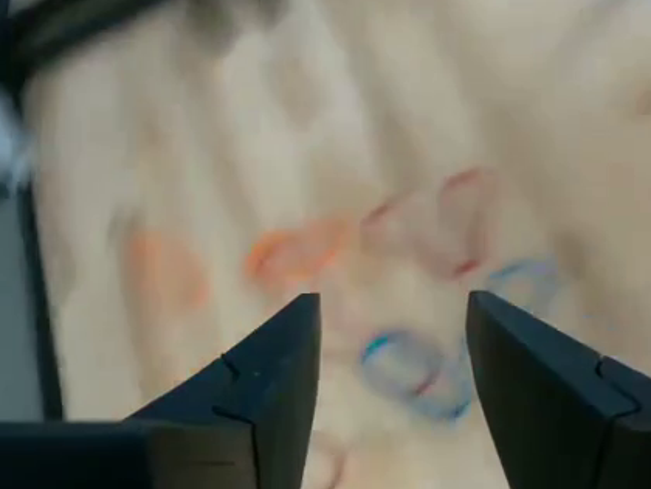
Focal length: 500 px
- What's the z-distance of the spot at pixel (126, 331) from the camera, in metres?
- 0.40 m
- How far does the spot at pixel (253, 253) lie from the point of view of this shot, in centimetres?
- 38 cm
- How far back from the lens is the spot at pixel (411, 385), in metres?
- 0.32 m
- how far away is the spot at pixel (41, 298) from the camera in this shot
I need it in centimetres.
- 43 cm
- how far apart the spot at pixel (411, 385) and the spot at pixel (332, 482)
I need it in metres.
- 0.08 m
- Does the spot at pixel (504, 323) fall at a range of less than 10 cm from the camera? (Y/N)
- Y
